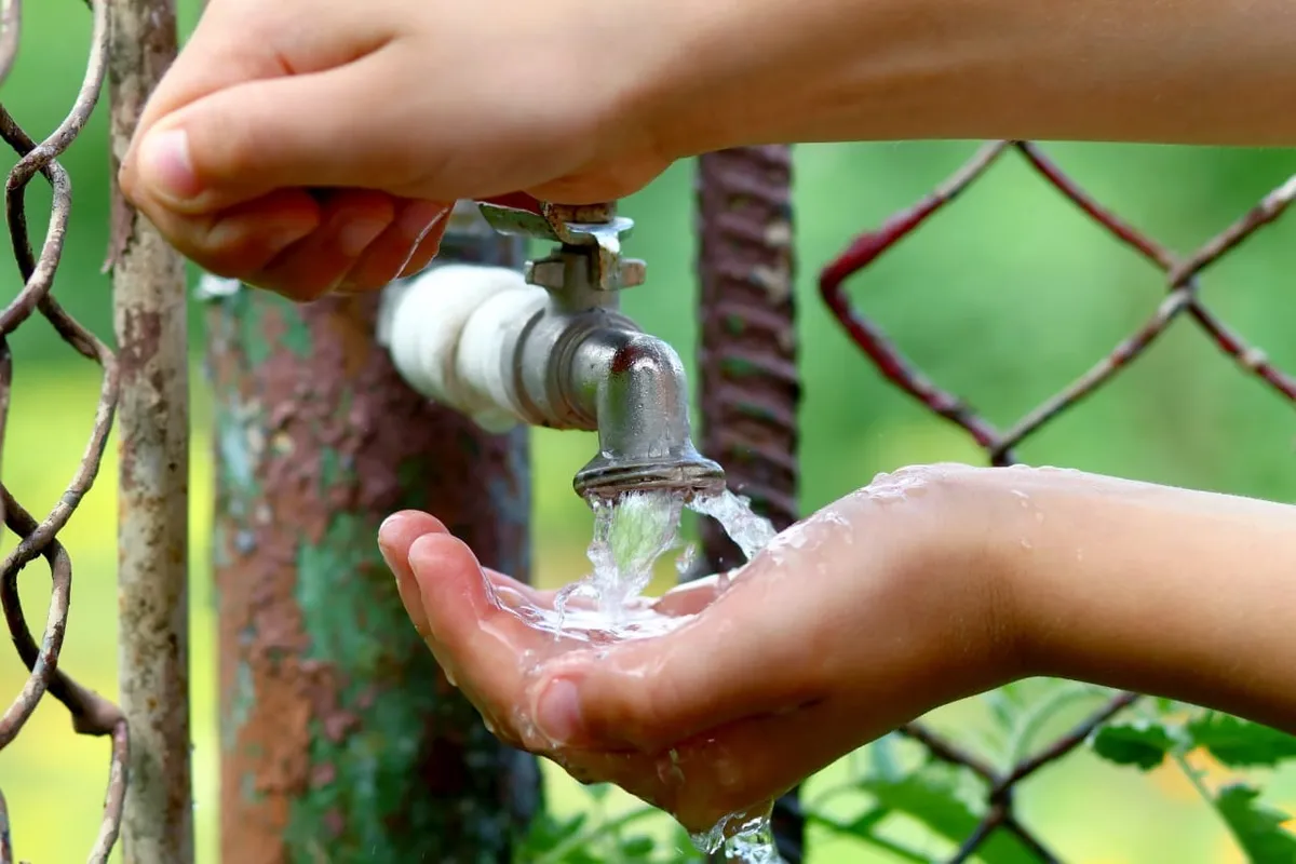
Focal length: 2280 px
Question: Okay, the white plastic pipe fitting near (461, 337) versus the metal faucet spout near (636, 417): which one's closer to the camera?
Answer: the metal faucet spout

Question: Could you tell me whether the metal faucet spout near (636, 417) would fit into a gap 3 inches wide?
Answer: yes

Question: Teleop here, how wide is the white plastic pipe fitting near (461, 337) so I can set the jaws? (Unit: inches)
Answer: about 1.4 inches

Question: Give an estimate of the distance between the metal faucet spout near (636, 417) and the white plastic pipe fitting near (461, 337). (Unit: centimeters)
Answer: about 8.4 centimeters

